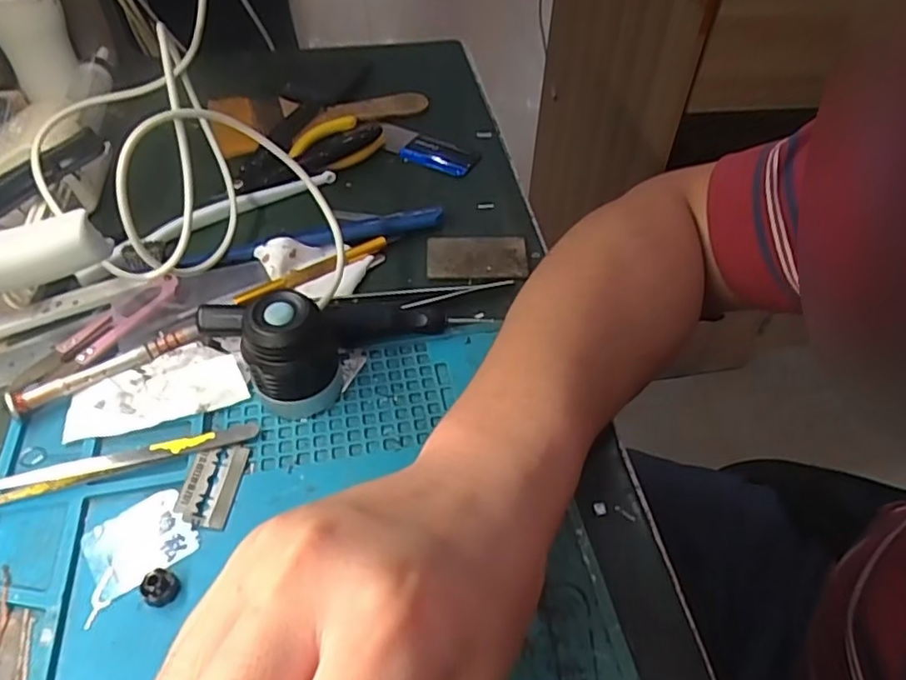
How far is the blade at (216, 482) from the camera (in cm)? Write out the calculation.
Opposite edges: (236, 445), (206, 529)
Real span ≈ 3.9 cm
Apparent span = √((236 − 206)² + (529 − 445)²) = 89 px
Focal length ≈ 630 px
Depth = focal length × real span ÷ apparent span = 630 × 3.9 ÷ 89 = 27.6 cm
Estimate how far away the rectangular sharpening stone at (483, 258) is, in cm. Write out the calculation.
Opposite edges: (426, 259), (527, 258)
Real span ≈ 6.1 cm
Apparent span = √((527 − 426)² + (259 − 258)²) = 101 px
Depth = focal length × real span ÷ apparent span = 630 × 6.1 ÷ 101 = 38.0 cm
